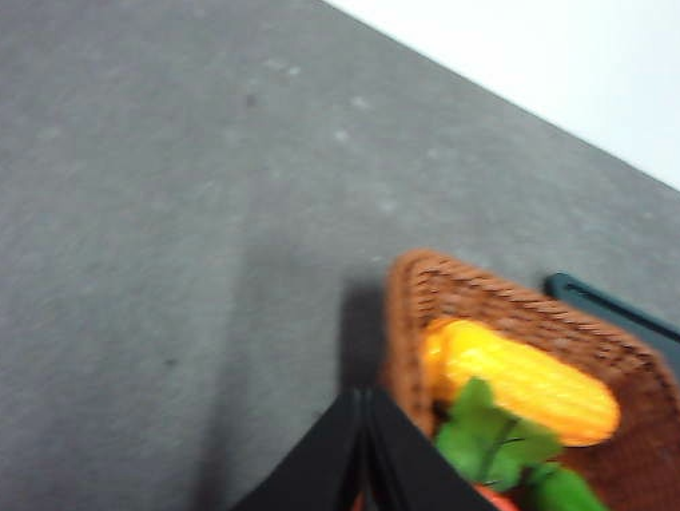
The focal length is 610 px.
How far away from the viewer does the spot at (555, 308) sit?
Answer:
Around 349 mm
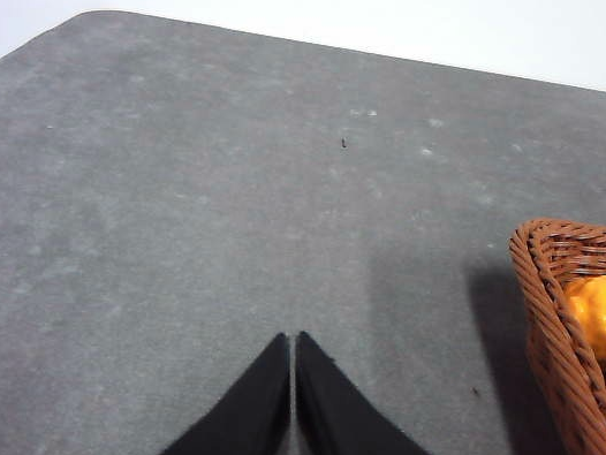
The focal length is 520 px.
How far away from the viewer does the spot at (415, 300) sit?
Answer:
Around 322 mm
